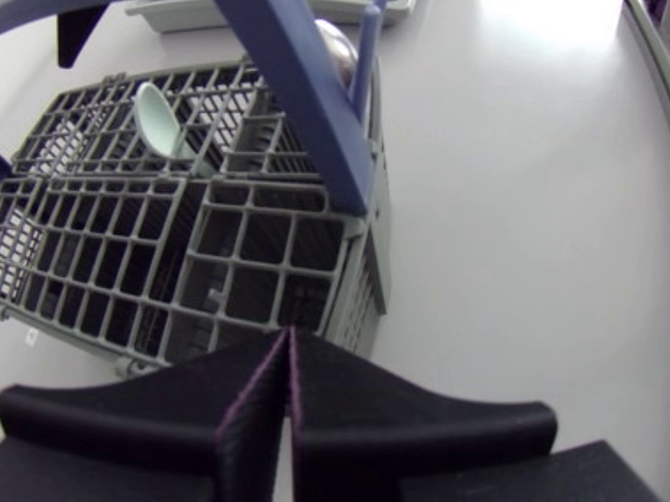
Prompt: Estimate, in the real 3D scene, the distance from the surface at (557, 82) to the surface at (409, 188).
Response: 178 mm

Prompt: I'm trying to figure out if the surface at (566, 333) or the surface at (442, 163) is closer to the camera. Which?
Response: The surface at (566, 333)

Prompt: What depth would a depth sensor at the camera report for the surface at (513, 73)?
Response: 299 mm

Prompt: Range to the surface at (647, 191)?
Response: 231 mm

